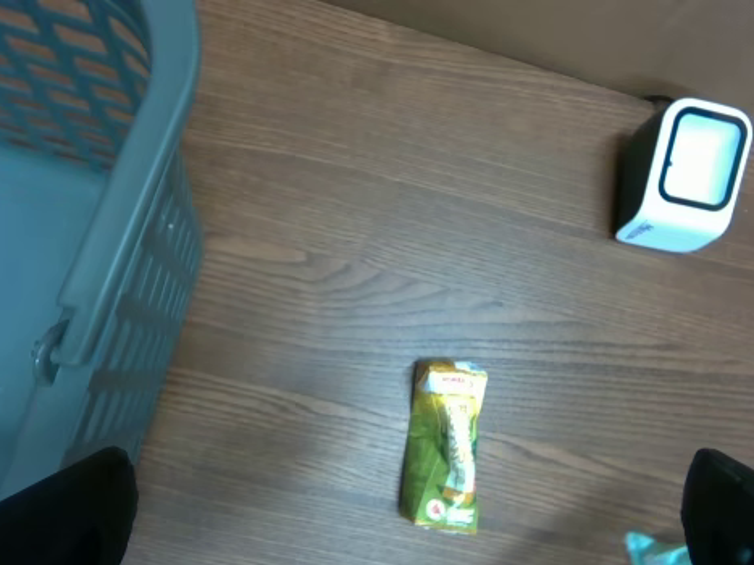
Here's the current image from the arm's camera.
Input: Is 0.2 m more than the distance from the fingertips to the grey plastic shopping basket seen at (41, 234)?
Output: nope
Input: The gripper tips — how far from the wipes packet seen at (439, 470)? A rough figure will do. Tell me briefly.
Output: From the end effector fingertips to the wipes packet seen at (439, 470) it is 0.35 m.
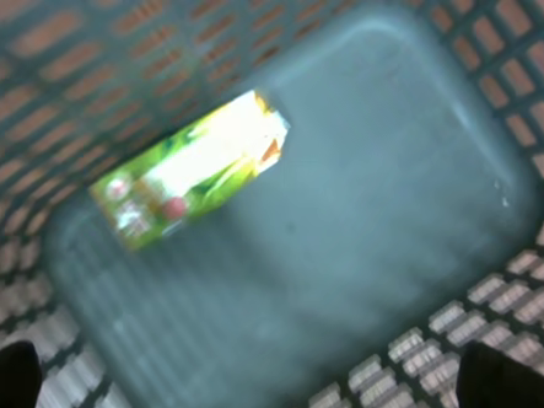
Input: Is 0.1 m more than the distance from the fingertips to the basket seen at (427, 235)?
Output: nope
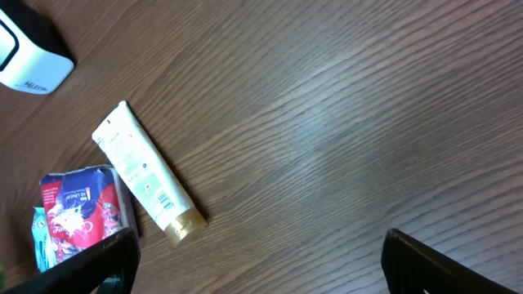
Input: Is 0.61 m more than the distance from the fingertips to the tube seen at (120, 137)?
Output: yep
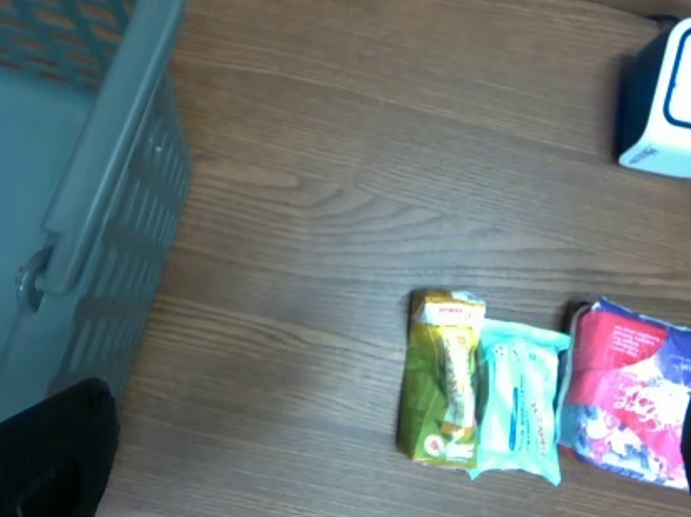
Input: Is 1 m more than the distance from the fingertips to the grey plastic shopping basket seen at (24, 155)?
Output: yep
